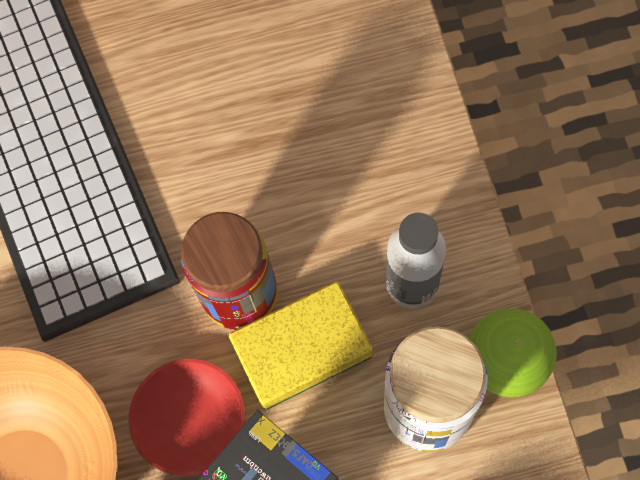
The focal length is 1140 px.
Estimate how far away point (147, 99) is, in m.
1.072
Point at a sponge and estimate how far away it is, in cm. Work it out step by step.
Location: (301, 345)
Edge pixels: (246, 372), (357, 318)
Apparent size = sqrt((357 - 246)**2 + (372 - 318)**2) = 123 px
Physical size ~ 10.4 cm
Depth = focal length * physical size / apparent size = 1140 * 10.4 / 123 = 96.4 cm
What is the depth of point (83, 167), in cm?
103.5
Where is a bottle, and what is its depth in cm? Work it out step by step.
Location: (415, 261)
Edge pixels: (387, 256), (442, 265)
Apparent size = sqrt((442 - 387)**2 + (265 - 256)**2) = 56 px
Physical size ~ 4.4 cm
Depth = focal length * physical size / apparent size = 1140 * 4.4 / 56 = 89.6 cm
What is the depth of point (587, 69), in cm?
186.4
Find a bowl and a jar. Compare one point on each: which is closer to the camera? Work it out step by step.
Bowl: pixel (185, 416), depth ~ 97.3 cm
Jar: pixel (433, 388), depth ~ 82.2 cm
Compare the depths: 82.2 < 97.3
Closer: jar
